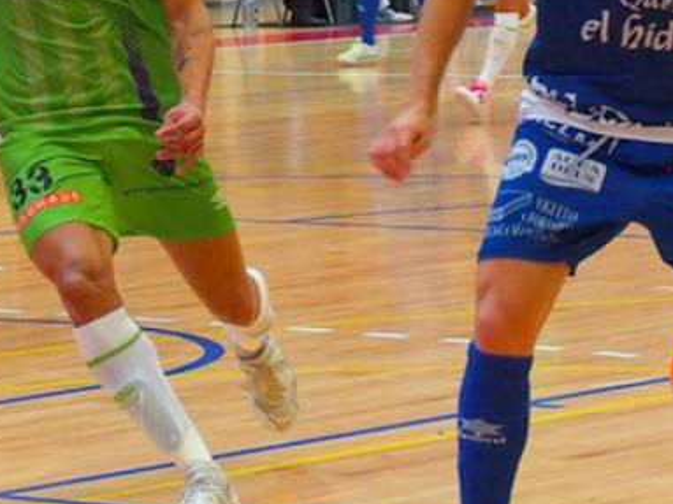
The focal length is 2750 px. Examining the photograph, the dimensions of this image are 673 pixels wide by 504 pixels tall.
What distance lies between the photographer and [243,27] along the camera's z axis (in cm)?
2670

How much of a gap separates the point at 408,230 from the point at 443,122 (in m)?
4.70

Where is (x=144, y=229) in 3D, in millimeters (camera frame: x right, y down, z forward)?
(-454, -54, 6542)

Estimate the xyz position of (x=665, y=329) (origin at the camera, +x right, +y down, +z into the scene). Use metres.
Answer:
(1.03, 0.24, 8.57)

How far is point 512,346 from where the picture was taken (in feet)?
16.7

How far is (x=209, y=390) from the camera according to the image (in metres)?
7.86

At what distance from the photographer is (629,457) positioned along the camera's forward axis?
6639 mm

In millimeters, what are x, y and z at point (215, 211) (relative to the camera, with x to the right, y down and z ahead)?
(-288, -96, 6543)

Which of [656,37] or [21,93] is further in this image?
[21,93]

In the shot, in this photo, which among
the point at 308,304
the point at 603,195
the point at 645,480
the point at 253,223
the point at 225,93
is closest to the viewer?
the point at 603,195

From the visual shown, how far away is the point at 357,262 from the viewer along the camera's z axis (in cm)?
1042

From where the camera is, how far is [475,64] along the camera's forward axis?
2027 cm

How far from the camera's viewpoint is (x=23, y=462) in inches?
271

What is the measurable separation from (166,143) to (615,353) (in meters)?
2.42

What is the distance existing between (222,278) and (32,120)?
0.61 metres

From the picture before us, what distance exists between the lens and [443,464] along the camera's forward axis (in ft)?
21.9

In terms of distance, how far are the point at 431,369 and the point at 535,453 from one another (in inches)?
52.7

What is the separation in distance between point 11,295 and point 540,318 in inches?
199

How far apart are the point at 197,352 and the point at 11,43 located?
2.20 m

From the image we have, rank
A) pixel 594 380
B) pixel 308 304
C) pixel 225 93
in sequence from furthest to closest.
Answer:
1. pixel 225 93
2. pixel 308 304
3. pixel 594 380

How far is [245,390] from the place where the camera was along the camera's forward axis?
7.28 meters

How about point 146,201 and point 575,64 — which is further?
point 146,201

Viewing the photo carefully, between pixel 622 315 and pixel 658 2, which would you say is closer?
pixel 658 2
